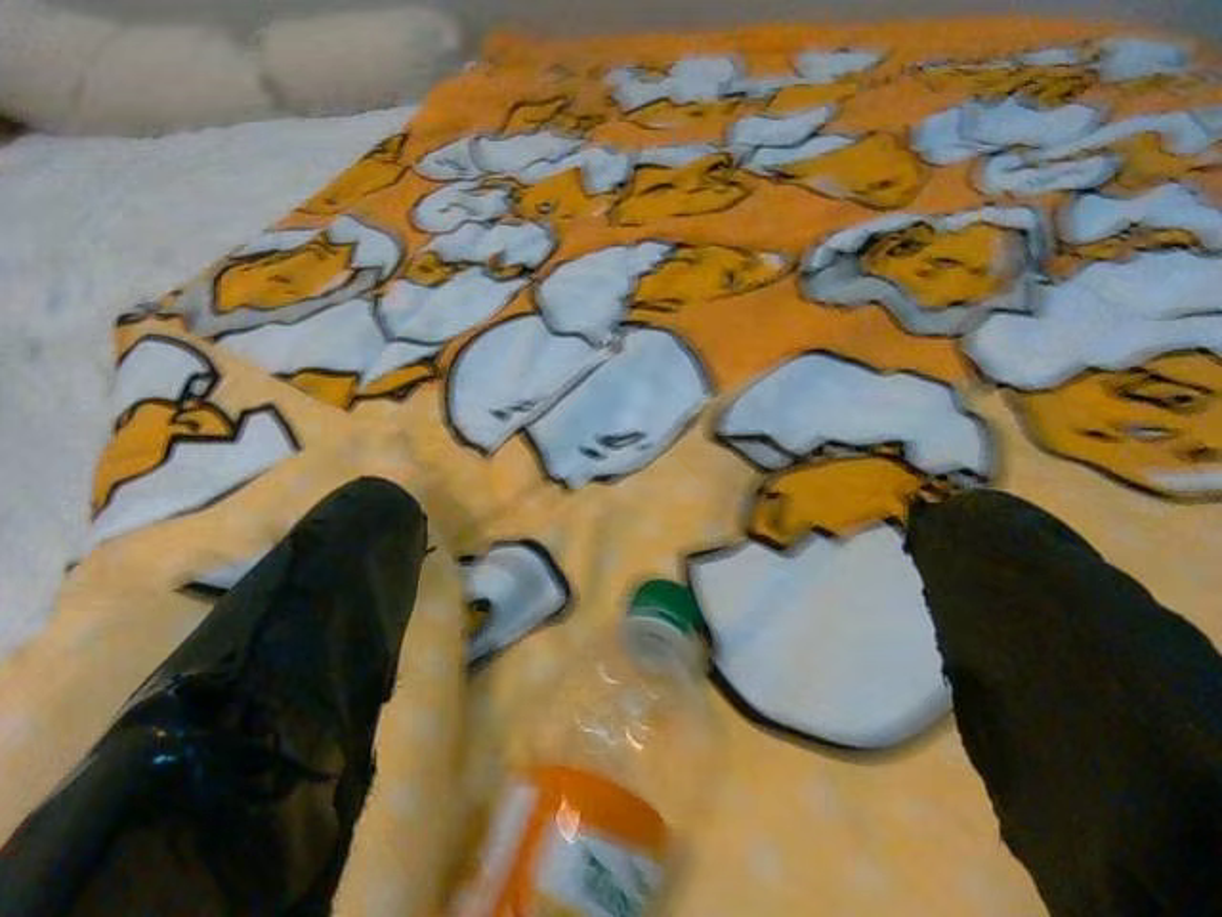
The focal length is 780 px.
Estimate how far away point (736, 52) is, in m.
0.95
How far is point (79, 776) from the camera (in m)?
0.06
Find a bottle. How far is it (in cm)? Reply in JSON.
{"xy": [583, 805], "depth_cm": 20.4}
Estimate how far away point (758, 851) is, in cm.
22.6
